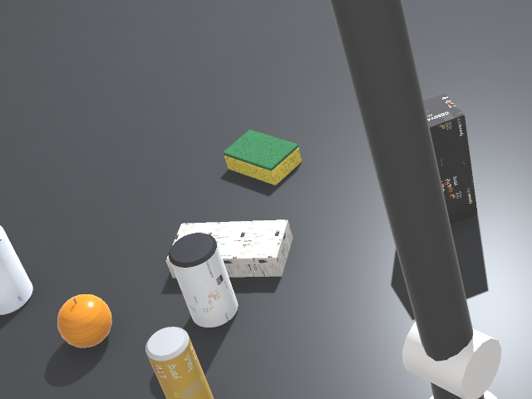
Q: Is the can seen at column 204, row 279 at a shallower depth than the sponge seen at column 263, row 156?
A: Yep
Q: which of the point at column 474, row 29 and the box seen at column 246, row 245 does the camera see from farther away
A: The point at column 474, row 29
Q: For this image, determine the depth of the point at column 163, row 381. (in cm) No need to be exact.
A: About 117 centimeters
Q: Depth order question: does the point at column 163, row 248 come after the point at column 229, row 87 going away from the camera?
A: Nope
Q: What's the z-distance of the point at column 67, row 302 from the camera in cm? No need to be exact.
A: About 136 centimeters
